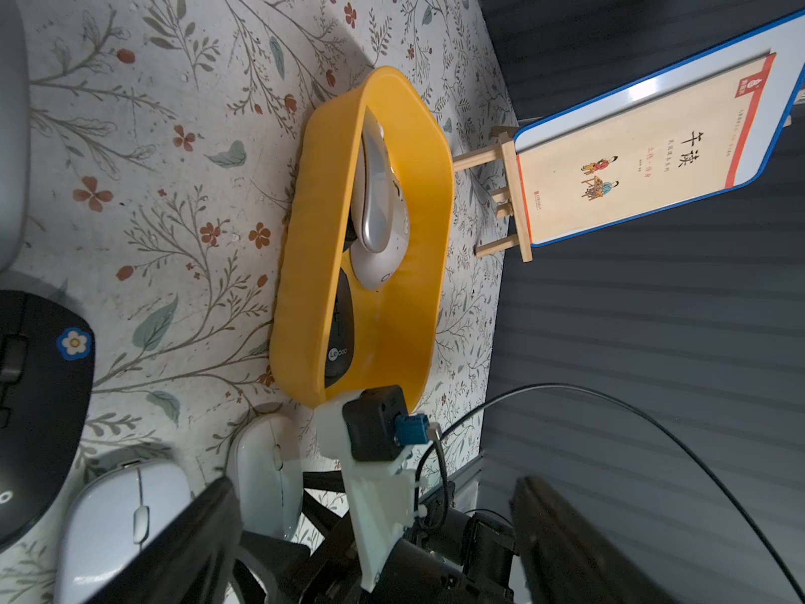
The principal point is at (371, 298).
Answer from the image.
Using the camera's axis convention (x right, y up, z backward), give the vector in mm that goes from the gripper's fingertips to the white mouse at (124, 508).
(-116, -40, -63)

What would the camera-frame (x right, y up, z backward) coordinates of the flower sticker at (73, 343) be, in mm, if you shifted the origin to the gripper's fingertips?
(-125, 34, -46)

